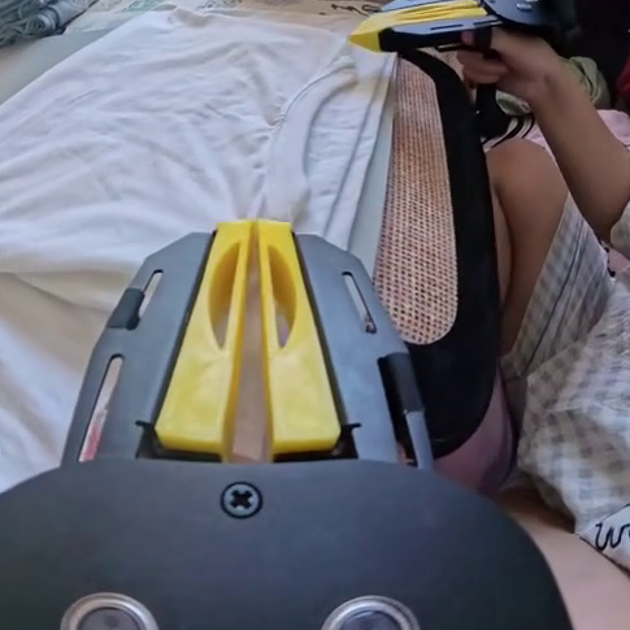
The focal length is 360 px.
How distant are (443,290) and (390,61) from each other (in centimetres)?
31.4

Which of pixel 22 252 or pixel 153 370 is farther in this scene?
pixel 22 252

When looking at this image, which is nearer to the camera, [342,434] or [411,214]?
[342,434]

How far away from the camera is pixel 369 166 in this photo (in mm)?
299

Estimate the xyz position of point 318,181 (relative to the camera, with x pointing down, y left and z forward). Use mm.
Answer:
(-107, -5, 283)

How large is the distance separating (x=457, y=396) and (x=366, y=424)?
0.731 ft

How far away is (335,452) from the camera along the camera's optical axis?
73 mm

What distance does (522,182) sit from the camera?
0.584 meters

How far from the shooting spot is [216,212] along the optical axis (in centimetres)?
26.2

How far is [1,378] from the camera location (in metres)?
0.201

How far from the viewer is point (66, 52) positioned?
45.7 centimetres

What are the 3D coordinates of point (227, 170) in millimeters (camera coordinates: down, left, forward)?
(-120, 73, 284)

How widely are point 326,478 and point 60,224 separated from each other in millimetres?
305

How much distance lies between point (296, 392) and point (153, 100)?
0.407 m

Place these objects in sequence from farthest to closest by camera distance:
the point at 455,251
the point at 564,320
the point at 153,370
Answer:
the point at 564,320
the point at 455,251
the point at 153,370

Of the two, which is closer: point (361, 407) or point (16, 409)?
point (361, 407)

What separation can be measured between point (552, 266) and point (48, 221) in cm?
73.2

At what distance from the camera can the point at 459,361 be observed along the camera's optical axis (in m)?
0.276

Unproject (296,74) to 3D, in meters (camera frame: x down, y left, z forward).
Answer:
(-0.280, 0.014, 0.366)

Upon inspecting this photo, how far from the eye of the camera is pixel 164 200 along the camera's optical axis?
26.7cm

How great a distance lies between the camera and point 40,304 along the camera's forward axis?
0.748 ft

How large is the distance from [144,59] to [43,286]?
384mm

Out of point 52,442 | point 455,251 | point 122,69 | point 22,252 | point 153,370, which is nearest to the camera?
point 153,370
